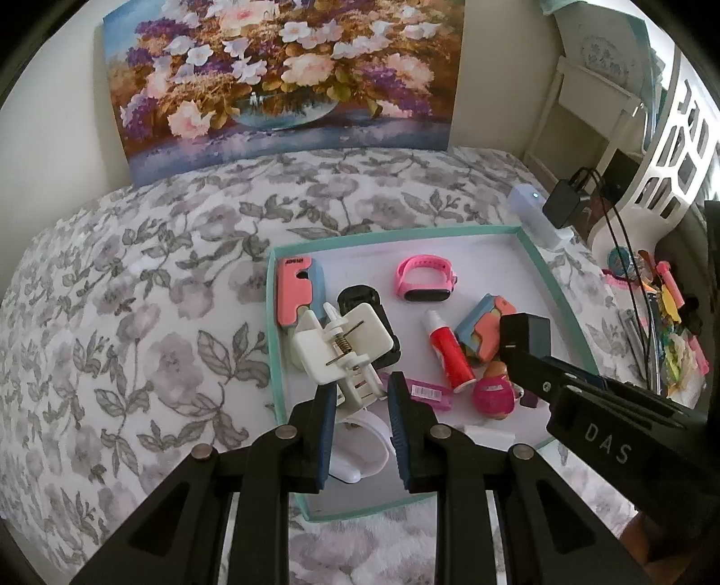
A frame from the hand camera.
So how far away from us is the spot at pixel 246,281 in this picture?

Its depth is about 26.7 cm.

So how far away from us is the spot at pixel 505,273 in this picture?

Its depth is about 28.6 cm.

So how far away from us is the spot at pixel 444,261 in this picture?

Its depth is about 27.2 cm.

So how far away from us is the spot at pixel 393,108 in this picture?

Its depth is about 36.3 cm.

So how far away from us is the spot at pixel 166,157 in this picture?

Its depth is about 34.6 cm.

